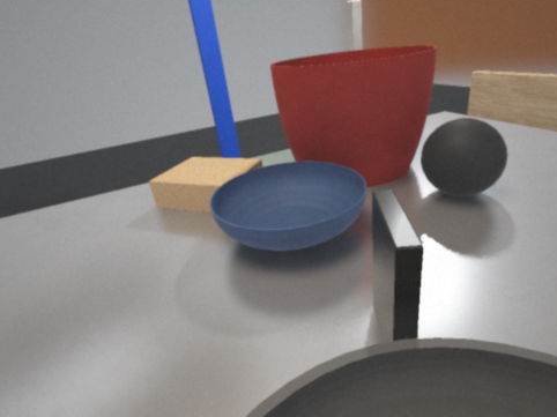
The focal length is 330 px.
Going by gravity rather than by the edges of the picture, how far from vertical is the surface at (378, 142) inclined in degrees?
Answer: 11 degrees
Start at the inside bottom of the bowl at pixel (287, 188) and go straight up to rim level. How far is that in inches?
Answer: 1.3 inches
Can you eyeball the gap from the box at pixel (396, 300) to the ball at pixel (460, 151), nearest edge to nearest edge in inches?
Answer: 5.0 inches
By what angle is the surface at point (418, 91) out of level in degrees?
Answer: 86 degrees
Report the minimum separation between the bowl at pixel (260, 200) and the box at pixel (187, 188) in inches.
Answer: 0.2 inches
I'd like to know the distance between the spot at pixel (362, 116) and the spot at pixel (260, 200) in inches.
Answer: 4.6 inches
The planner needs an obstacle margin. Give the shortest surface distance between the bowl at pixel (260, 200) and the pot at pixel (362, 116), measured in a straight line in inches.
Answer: 0.5 inches
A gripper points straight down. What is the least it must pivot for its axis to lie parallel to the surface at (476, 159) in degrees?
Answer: 17 degrees
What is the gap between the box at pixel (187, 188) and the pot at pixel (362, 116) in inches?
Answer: 1.3 inches
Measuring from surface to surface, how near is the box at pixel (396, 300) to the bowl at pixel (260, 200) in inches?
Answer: 1.7 inches
